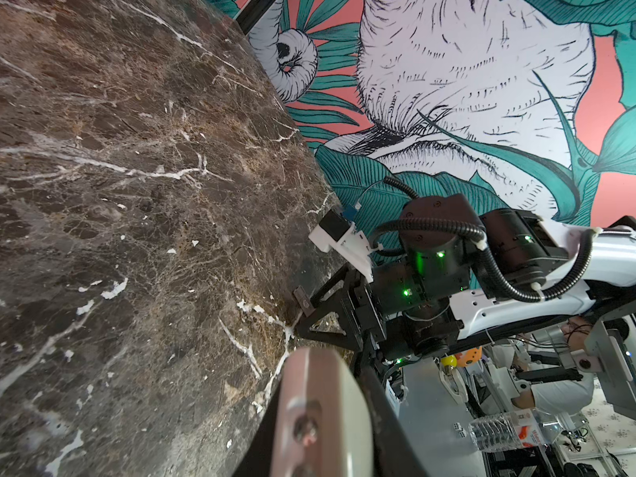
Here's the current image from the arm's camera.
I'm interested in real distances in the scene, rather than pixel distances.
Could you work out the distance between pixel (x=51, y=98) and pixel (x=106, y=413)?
24.2 centimeters
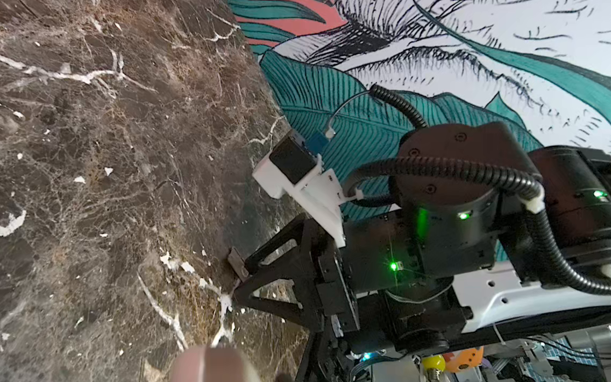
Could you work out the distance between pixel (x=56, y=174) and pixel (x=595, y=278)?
35.7 centimeters
